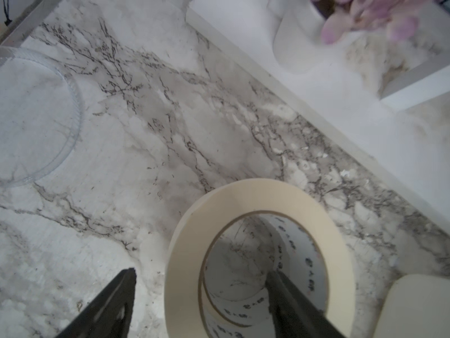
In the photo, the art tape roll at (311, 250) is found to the right of the gripper.
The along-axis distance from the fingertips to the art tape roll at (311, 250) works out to 2.6cm.
